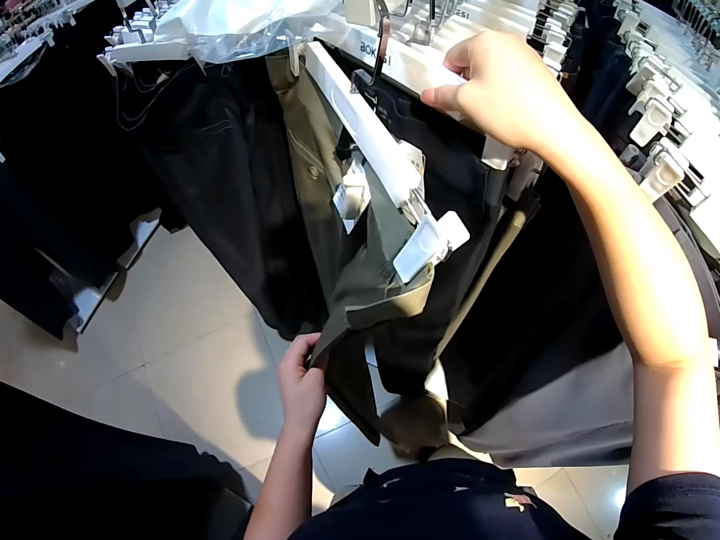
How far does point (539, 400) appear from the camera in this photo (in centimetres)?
56.3

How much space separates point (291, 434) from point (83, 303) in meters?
1.797

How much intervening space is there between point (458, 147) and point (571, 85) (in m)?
0.381

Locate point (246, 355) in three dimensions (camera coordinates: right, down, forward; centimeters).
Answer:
(-46.3, 34.9, 146.0)

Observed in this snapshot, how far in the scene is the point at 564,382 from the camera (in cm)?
48.7

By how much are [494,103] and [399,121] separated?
12.4 cm

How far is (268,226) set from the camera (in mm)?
753

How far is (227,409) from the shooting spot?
1386 mm

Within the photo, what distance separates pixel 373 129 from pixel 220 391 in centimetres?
141.7

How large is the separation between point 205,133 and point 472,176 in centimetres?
44.7

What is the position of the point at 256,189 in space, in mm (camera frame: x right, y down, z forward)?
(-180, -140, 627)

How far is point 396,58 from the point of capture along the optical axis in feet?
0.903

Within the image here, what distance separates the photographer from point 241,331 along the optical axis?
1.507 metres

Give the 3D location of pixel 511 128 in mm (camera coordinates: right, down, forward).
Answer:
(92, -86, 204)

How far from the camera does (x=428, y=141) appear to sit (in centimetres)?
30.6

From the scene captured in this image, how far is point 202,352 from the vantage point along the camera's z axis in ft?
4.887

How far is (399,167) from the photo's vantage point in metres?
0.262
